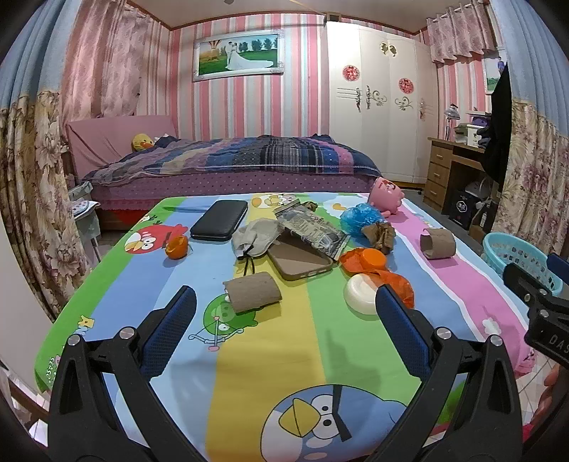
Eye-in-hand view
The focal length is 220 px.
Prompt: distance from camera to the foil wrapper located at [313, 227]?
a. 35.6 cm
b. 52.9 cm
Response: a

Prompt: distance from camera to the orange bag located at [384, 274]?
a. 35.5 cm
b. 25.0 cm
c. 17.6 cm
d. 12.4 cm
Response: b

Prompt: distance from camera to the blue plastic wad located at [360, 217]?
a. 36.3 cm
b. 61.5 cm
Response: a

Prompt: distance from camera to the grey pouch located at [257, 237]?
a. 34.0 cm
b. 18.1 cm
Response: a

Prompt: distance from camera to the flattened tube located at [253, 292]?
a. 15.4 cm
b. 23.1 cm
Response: b

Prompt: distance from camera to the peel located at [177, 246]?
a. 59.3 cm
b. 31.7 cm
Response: b

